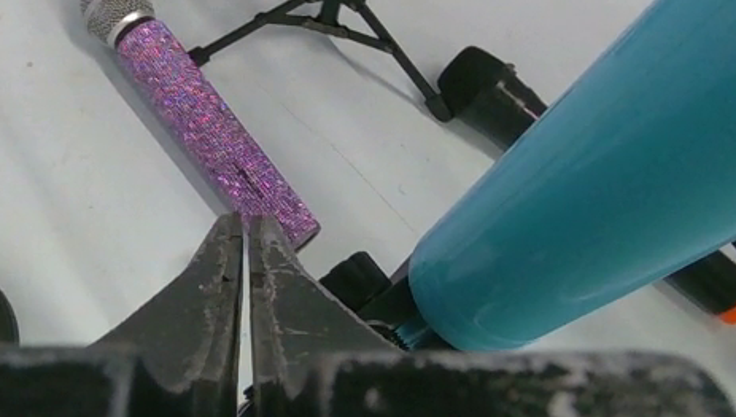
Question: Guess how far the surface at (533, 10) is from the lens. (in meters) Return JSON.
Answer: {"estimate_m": 0.573}

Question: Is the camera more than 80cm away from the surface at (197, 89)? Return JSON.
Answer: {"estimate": false}

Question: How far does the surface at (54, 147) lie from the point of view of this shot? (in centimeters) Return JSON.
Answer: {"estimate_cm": 43.2}

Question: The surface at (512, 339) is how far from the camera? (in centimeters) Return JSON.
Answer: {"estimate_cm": 14.7}

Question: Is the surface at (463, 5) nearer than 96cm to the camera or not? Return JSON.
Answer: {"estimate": true}

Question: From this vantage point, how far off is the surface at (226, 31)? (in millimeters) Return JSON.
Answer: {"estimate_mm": 501}

